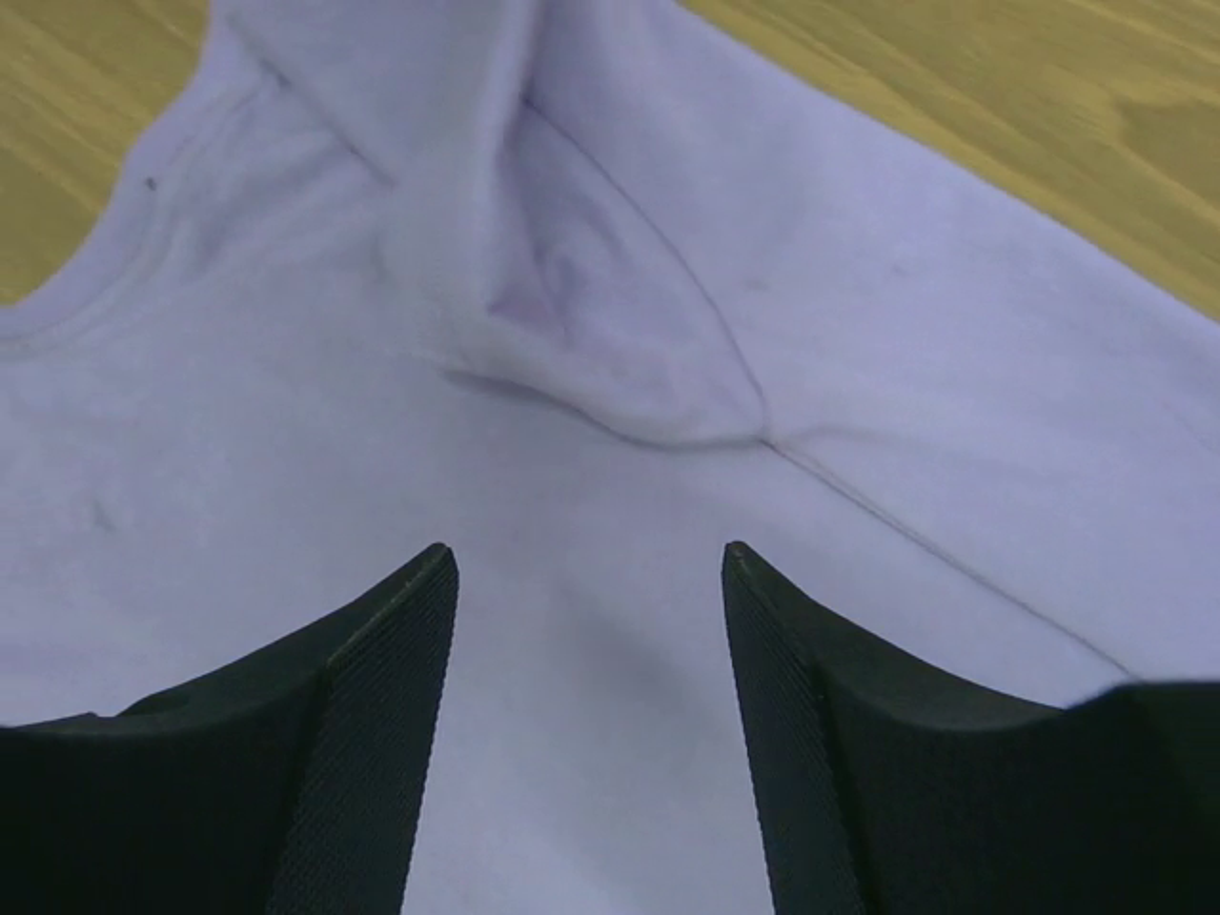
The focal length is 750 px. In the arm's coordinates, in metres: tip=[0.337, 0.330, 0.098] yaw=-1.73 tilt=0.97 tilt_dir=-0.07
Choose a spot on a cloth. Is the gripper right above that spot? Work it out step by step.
Cloth: pixel (544, 286)
Where the gripper would land: (630, 549)
Error right in the image ≈ -0.024 m
Error up in the image ≈ 0.080 m
Image right, in the arm's axes = (cos(yaw), sin(yaw)) = (cos(-1.73), sin(-1.73)) = (-0.159, -0.987)
Image up, in the arm's axes = (-sin(yaw), cos(yaw)) = (0.987, -0.159)
Move = error right · image right + error up · image up = -0.024 · (-0.159, -0.987) + 0.080 · (0.987, -0.159) = (0.083, 0.011) m
Target = tip + move = (0.337, 0.330) + (0.083, 0.011) = (0.420, 0.341) m
Distance to move = √(0.083² + 0.011²) = 0.084 m
Lined up (within 0.02 m)? 0.084 ≥ 0.02, so no
